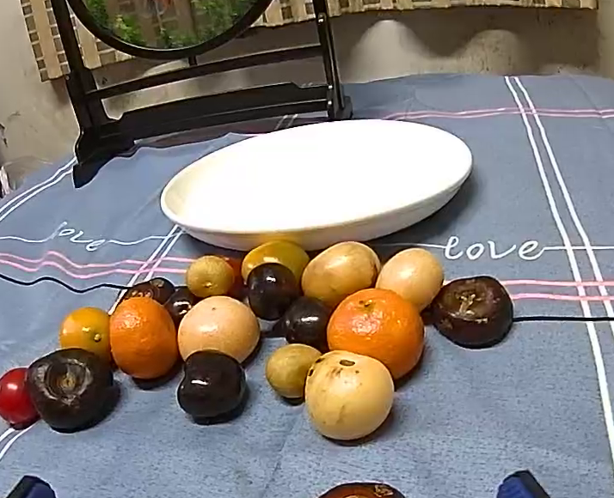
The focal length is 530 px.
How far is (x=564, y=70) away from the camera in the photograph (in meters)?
1.092

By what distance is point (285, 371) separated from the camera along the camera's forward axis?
0.791 feet

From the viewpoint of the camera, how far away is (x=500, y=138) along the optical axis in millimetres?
491

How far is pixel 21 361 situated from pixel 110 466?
140 millimetres

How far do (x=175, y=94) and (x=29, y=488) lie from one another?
1.422 meters

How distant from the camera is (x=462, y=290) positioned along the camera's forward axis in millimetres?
270

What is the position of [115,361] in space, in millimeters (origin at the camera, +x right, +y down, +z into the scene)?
(-111, 64, 288)

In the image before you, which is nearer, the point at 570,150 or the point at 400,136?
the point at 570,150

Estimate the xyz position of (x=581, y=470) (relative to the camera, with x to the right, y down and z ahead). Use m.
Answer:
(0.111, 0.083, 0.176)

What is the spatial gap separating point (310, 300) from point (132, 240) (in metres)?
0.226

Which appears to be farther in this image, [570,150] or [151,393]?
[570,150]

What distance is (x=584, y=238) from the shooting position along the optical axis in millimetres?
317

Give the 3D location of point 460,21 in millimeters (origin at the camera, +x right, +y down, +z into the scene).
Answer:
(356, -538, 1118)

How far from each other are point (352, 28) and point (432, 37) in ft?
0.627

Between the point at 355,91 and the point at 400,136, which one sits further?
the point at 355,91

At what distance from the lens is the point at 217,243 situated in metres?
0.363

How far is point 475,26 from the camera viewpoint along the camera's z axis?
111.2 centimetres

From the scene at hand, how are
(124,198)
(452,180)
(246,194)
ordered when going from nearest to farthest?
(452,180)
(246,194)
(124,198)

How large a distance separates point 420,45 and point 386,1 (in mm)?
134

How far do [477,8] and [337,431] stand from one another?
1157 millimetres

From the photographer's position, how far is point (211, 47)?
623 millimetres

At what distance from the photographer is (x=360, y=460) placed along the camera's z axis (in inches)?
8.02

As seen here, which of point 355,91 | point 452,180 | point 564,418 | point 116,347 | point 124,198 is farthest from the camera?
point 355,91
